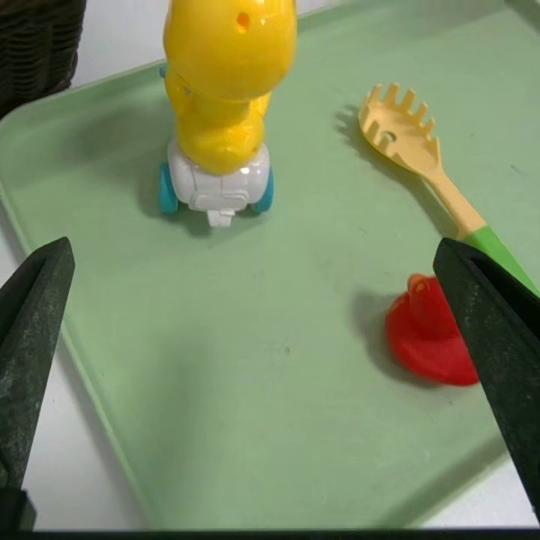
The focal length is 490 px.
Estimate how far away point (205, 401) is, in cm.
21.7
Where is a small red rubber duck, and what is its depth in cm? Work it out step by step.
Pixel: (430, 337)
Edges: (405, 292), (442, 384)
Apparent size = sqrt((442 - 405)^2 + (384 - 292)^2) = 99 px
Actual size: about 4.4 cm
Depth = focal length * actual size / apparent size = 490 * 4.4 / 99 = 21.8 cm
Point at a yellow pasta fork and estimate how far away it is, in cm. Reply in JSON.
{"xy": [427, 166], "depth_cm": 26.9}
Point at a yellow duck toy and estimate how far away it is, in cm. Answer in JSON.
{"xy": [223, 105], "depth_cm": 20.5}
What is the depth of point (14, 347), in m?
0.085
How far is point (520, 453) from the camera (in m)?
0.088
